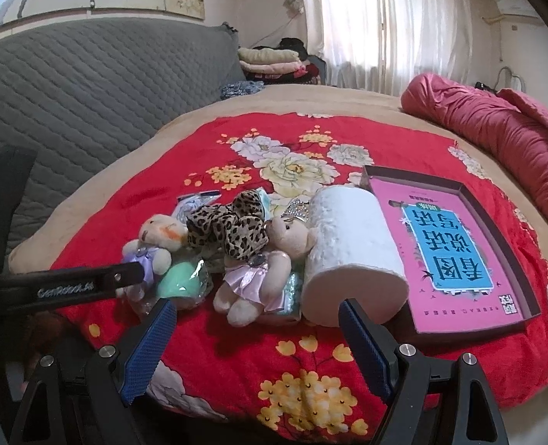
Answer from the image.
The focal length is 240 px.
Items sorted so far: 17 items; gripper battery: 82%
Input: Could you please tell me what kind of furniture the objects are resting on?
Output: They are resting on a bed.
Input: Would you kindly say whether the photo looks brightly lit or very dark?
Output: It looks brightly lit, with pale light showing at the curtained window.
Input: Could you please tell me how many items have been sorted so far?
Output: So far, 17 items have been sorted.
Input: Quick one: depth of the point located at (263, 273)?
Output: 0.183m
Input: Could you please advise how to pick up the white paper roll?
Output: Grip it gently around its outside so that the paper isn't crushed or torn.
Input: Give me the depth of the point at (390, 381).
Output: 0.060m
